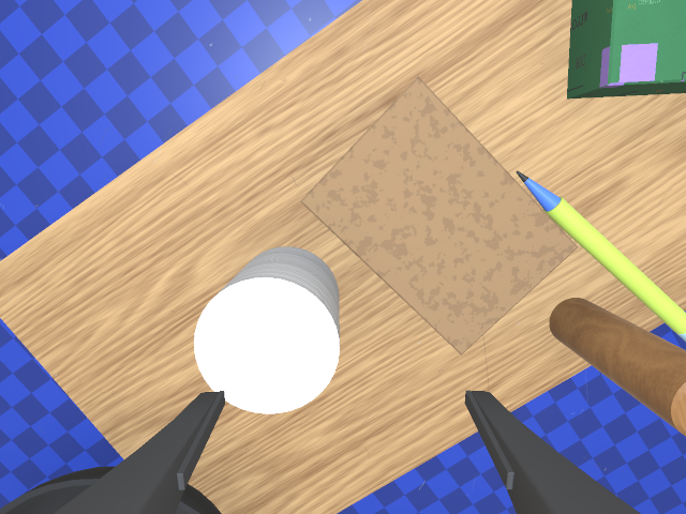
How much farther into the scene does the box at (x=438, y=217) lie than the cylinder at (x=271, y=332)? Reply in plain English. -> The front-to-back separation from the cylinder at (x=271, y=332) back to the box at (x=438, y=217) is 1 inch.
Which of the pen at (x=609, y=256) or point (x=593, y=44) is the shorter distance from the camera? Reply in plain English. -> Of point (x=593, y=44) and the pen at (x=609, y=256), the one nearer the lens is point (x=593, y=44).
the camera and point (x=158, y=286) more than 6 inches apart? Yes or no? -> Yes.
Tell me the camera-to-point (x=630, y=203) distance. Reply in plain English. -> Point (x=630, y=203) lies at roughly 8 inches from the camera.
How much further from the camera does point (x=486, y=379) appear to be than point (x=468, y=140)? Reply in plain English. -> Point (x=486, y=379) is farther from the camera than point (x=468, y=140) by 2 inches.
